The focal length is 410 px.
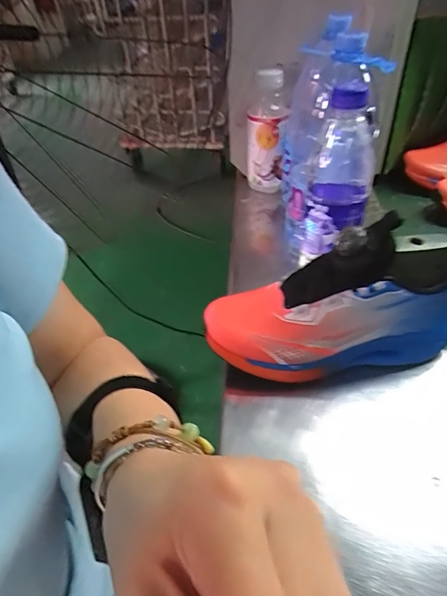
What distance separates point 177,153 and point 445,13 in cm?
182.4

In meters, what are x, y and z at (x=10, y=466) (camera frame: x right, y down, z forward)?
(-0.099, 0.079, 0.185)

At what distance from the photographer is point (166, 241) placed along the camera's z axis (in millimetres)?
2093

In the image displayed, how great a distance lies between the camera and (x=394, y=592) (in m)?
0.264

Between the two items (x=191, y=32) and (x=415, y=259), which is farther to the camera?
(x=191, y=32)

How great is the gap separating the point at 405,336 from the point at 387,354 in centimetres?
2.5

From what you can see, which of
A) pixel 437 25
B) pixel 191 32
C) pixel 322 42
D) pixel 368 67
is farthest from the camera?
pixel 191 32

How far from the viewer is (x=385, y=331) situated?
38.4 centimetres

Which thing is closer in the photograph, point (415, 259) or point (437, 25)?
point (415, 259)

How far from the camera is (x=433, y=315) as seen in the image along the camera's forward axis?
1.270 ft

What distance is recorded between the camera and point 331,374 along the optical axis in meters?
0.403

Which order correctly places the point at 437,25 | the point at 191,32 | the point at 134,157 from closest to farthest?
the point at 437,25 < the point at 191,32 < the point at 134,157

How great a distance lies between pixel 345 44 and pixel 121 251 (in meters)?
1.782

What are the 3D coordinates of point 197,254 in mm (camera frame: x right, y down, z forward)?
(-126, -212, 2045)

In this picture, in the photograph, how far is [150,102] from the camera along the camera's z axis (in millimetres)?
2230

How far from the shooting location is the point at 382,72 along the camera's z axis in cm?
46.3

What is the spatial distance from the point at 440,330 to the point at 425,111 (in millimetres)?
463

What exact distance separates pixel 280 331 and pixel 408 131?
21.28 inches

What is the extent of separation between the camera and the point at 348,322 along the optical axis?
1.237ft

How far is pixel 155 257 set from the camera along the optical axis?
2.090 metres

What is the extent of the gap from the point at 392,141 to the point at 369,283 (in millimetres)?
513

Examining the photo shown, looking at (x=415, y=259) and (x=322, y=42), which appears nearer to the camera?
(x=415, y=259)

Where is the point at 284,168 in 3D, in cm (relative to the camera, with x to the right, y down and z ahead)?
(9.8, -20.6, 66.7)
